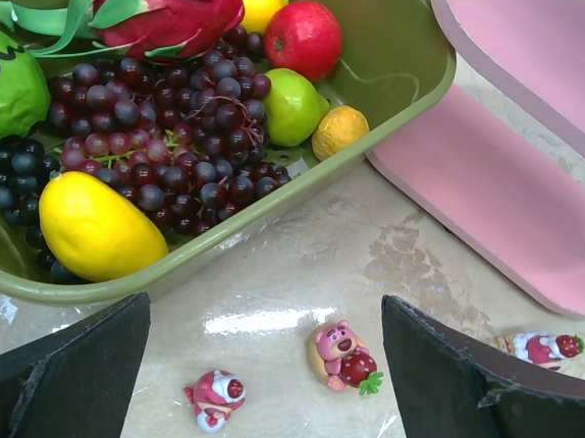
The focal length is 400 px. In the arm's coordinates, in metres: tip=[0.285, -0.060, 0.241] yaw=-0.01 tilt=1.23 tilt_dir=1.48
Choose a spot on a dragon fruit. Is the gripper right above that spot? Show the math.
Dragon fruit: at (140, 23)
Where the gripper would land: (216, 357)
Error right in the image ≈ -0.084 m
Error up in the image ≈ 0.236 m
Image right, in the arm's axes = (cos(yaw), sin(yaw)) = (cos(-0.01), sin(-0.01)) = (1.000, -0.010)
Image up, in the arm's axes = (-sin(yaw), cos(yaw)) = (0.010, 1.000)
Move = error right * image right + error up * image up = -0.084 * (1.000, -0.010) + 0.236 * (0.010, 1.000) = (-0.082, 0.237) m
New position = tip + move = (0.285, -0.060) + (-0.082, 0.237) = (0.203, 0.177) m
Distance to move = sqrt((-0.082)^2 + 0.237^2) = 0.251 m
Lined up (within 0.02 m)? 0.251 >= 0.02, so no
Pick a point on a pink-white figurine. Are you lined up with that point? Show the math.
Pink-white figurine: at (216, 395)
Where the gripper would land: (216, 357)
Error right in the image ≈ -0.002 m
Error up in the image ≈ -0.032 m
Image right, in the arm's axes = (cos(yaw), sin(yaw)) = (cos(-0.01), sin(-0.01)) = (1.000, -0.010)
Image up, in the arm's axes = (-sin(yaw), cos(yaw)) = (0.010, 1.000)
Move = error right * image right + error up * image up = -0.002 * (1.000, -0.010) + (-0.032) * (0.010, 1.000) = (-0.002, -0.032) m
New position = tip + move = (0.285, -0.060) + (-0.002, -0.032) = (0.283, -0.092) m
Distance to move = sqrt((-0.002)^2 + (-0.032)^2) = 0.032 m
Lined up (within 0.02 m)? 0.032 >= 0.02, so no
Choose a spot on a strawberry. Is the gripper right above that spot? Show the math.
Strawberry: at (572, 345)
Where the gripper would land: (216, 357)
Error right in the image ≈ 0.326 m
Error up in the image ≈ 0.010 m
Image right, in the arm's axes = (cos(yaw), sin(yaw)) = (cos(-0.01), sin(-0.01)) = (1.000, -0.010)
Image up, in the arm's axes = (-sin(yaw), cos(yaw)) = (0.010, 1.000)
Move = error right * image right + error up * image up = 0.326 * (1.000, -0.010) + 0.010 * (0.010, 1.000) = (0.326, 0.007) m
New position = tip + move = (0.285, -0.060) + (0.326, 0.007) = (0.611, -0.053) m
Distance to move = sqrt(0.326^2 + 0.007^2) = 0.326 m
Lined up (within 0.02 m)? 0.326 >= 0.02, so no
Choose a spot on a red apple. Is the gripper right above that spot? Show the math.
Red apple: at (303, 37)
Where the gripper would land: (216, 357)
Error right in the image ≈ 0.055 m
Error up in the image ≈ 0.285 m
Image right, in the arm's axes = (cos(yaw), sin(yaw)) = (cos(-0.01), sin(-0.01)) = (1.000, -0.010)
Image up, in the arm's axes = (-sin(yaw), cos(yaw)) = (0.010, 1.000)
Move = error right * image right + error up * image up = 0.055 * (1.000, -0.010) + 0.285 * (0.010, 1.000) = (0.058, 0.284) m
New position = tip + move = (0.285, -0.060) + (0.058, 0.284) = (0.343, 0.224) m
Distance to move = sqrt(0.058^2 + 0.284^2) = 0.290 m
Lined up (within 0.02 m)? 0.290 >= 0.02, so no
